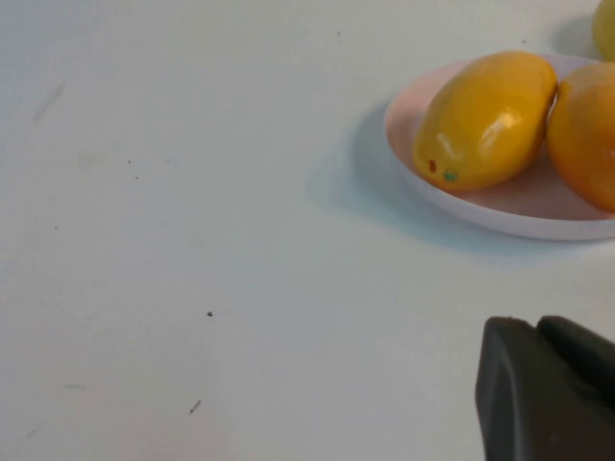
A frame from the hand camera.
### Looking at this photo, what's the depth of the pink plate @ (x=500, y=213), in centimeters?
It's roughly 29.0 cm from the lens.

### Of the spot at pixel (x=263, y=385) and the spot at pixel (x=206, y=254), which is a longer way from the camera?
That would be the spot at pixel (x=206, y=254).

### depth check: the spot at pixel (x=430, y=374) beyond the spot at pixel (x=231, y=157)? Reply YES or NO.
NO.

### Any idea how far the pink plate @ (x=500, y=213) is from the spot at pixel (x=430, y=374), in centimeters?
They're about 9.1 cm apart.

### depth of the spot at pixel (x=295, y=88)
Give it in centimeters.
Looks like 45.6 cm.

